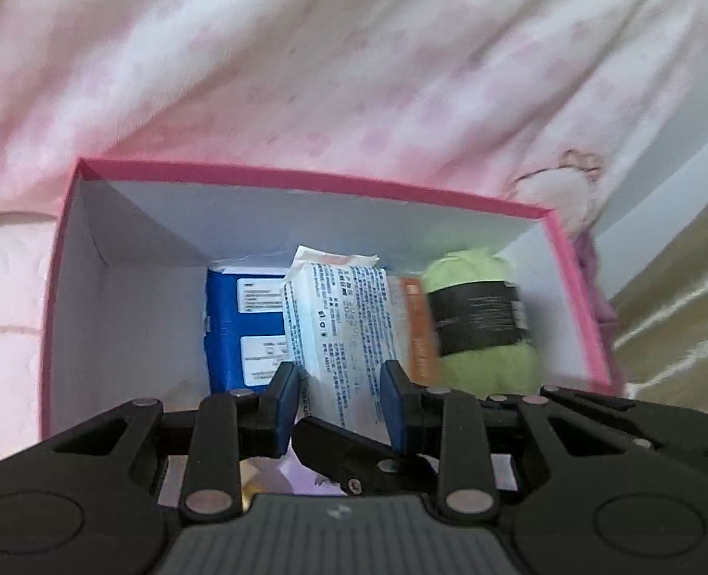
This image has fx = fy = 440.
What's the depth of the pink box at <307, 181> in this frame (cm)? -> 21.0cm
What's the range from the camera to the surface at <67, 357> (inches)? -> 6.3in
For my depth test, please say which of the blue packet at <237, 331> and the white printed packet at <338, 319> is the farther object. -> the blue packet
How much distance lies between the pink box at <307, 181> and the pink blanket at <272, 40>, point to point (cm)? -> 7.2cm
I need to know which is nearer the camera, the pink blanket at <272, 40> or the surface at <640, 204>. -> the pink blanket at <272, 40>
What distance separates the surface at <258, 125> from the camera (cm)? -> 22.2cm
